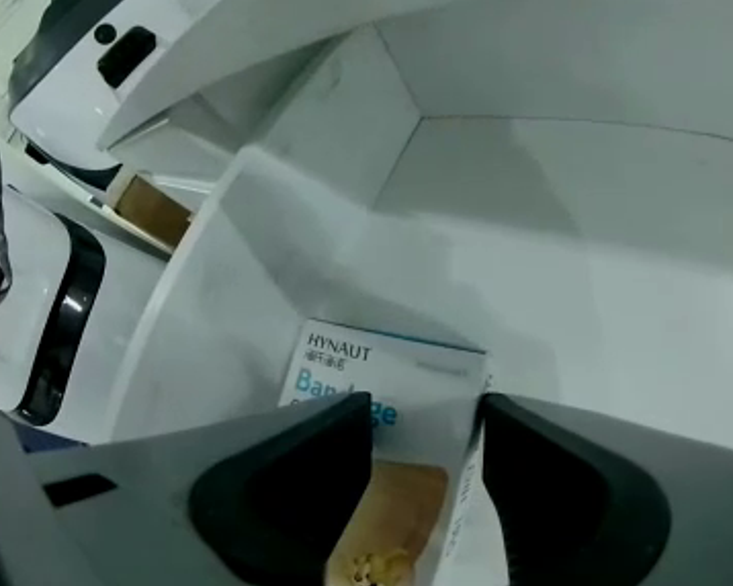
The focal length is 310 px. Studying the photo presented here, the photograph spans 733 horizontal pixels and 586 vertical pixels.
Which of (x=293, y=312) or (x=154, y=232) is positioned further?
(x=154, y=232)

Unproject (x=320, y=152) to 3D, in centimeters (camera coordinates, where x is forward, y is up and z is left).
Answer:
(14.6, 6.9, 2.5)

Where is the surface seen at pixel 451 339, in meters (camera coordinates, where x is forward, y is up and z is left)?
(0.134, -0.021, -0.037)

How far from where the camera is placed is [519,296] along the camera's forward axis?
0.12 metres

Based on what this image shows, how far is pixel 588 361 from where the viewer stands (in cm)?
10.0

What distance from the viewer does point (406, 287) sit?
0.503 feet

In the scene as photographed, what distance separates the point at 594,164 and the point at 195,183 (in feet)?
0.96

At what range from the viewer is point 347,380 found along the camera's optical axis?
12.5 centimetres

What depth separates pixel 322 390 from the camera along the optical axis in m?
0.13

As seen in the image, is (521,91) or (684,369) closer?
(684,369)

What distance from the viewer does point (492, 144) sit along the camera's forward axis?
152 mm

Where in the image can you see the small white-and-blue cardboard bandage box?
(390, 531)

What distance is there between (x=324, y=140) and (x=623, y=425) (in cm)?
16.4

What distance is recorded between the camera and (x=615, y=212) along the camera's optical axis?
0.11m

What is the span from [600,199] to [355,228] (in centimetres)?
13.2

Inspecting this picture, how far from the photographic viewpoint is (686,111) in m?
0.08

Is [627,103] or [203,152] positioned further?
[203,152]

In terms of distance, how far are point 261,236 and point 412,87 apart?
131 mm
